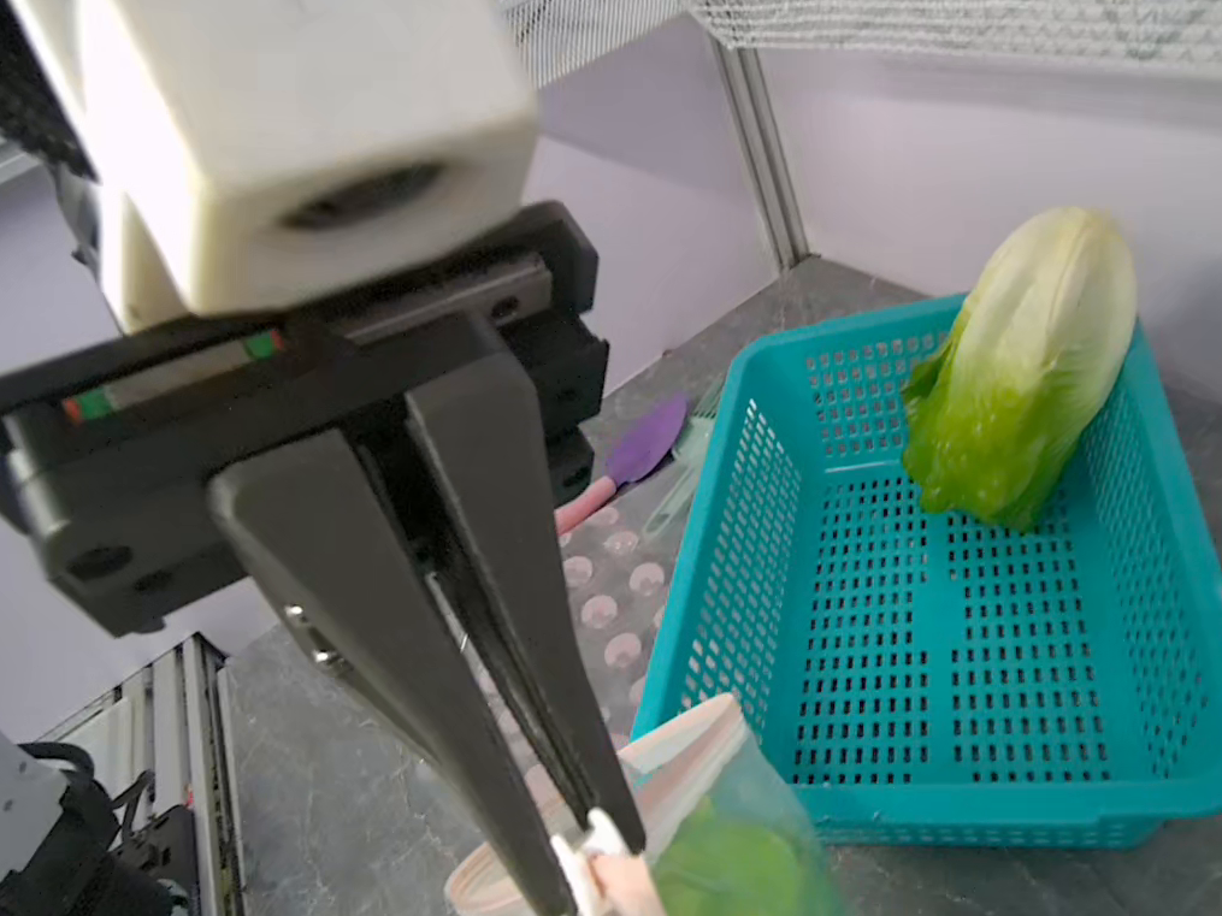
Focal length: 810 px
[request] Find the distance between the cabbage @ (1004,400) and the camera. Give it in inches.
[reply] 18.5 inches.
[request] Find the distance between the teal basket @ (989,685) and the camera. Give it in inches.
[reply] 18.4 inches.
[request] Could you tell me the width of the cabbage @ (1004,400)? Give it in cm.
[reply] 9.4 centimetres.
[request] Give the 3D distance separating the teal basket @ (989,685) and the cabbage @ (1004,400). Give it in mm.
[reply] 154 millimetres.
